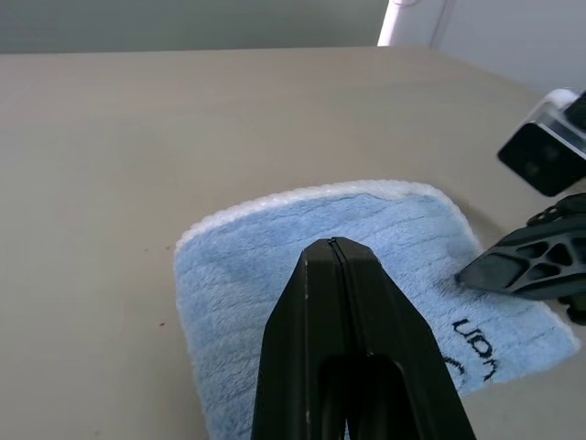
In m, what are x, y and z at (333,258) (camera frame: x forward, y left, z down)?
(0.077, -0.009, 0.008)

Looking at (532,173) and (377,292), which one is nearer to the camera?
(377,292)

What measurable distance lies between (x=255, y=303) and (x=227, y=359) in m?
0.023

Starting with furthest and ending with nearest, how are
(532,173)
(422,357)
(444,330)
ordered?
(532,173) > (444,330) > (422,357)

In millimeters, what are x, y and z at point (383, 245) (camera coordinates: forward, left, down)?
(156, -39, 10)

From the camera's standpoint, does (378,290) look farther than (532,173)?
No

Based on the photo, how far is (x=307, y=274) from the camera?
71mm

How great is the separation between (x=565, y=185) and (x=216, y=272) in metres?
0.178

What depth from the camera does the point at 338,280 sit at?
7.1cm

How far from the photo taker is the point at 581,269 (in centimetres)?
13.9

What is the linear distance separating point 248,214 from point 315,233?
0.096ft

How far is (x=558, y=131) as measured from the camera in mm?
183

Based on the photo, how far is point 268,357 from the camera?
61 millimetres

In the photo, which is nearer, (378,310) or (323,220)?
(378,310)

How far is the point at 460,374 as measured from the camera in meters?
0.142

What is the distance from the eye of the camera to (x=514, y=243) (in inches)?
5.94

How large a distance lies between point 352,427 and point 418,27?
3.300 ft

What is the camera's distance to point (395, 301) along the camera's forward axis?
0.067 meters

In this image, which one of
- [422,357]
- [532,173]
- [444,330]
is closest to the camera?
[422,357]

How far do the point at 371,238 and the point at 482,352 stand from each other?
2.53 inches

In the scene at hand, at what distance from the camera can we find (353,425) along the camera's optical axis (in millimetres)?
64

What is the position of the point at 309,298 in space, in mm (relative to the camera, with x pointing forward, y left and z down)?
(66, -3, 14)

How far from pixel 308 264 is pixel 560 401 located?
16.4 centimetres
